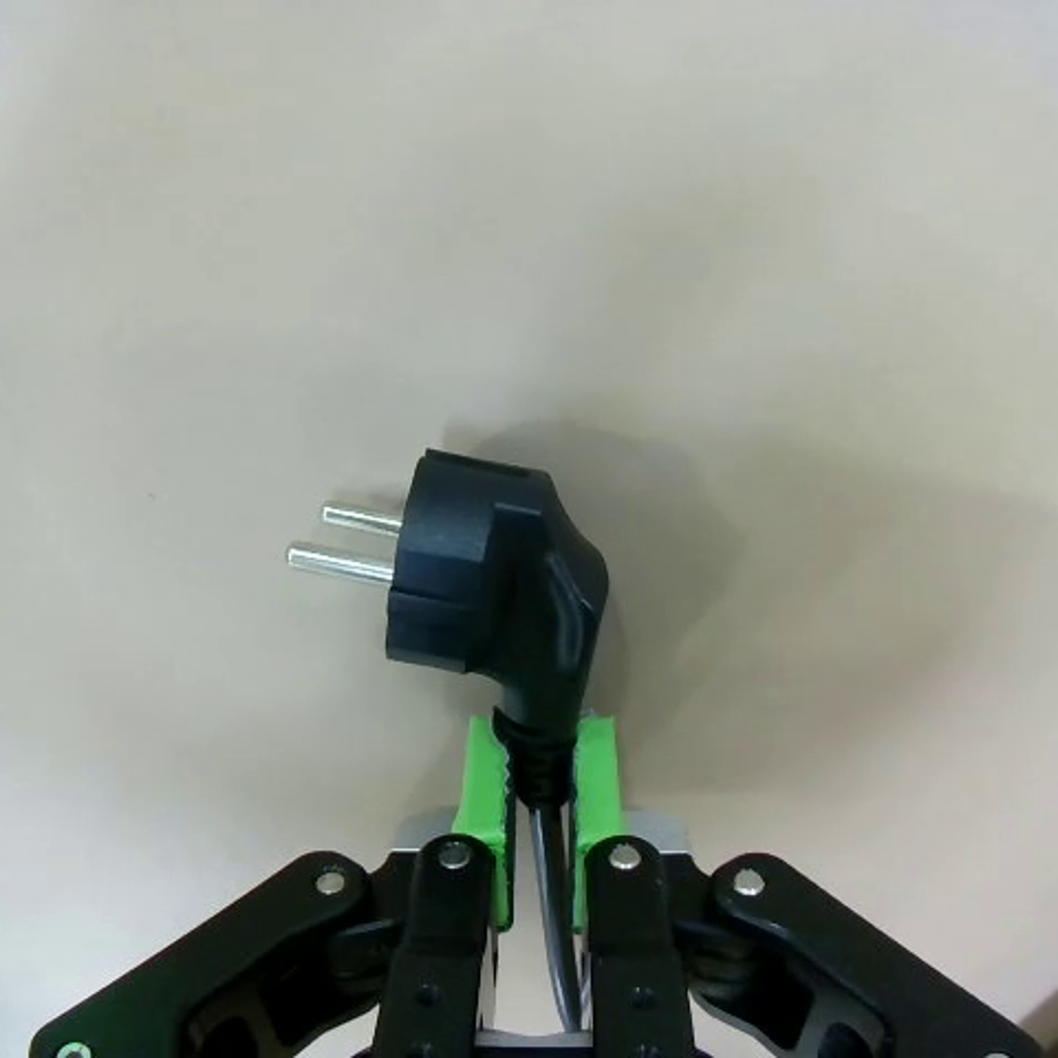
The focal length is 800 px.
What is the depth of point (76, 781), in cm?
18.3
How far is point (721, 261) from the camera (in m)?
0.132
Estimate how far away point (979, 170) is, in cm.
12.0
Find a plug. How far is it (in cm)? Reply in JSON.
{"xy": [497, 585], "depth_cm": 11.5}
